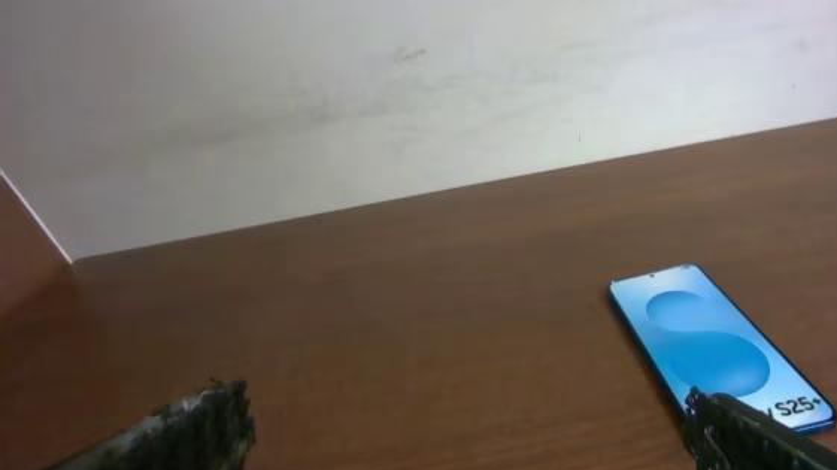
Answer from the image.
The Euclidean distance from the gripper fingertips to the phone is 26.4 cm.
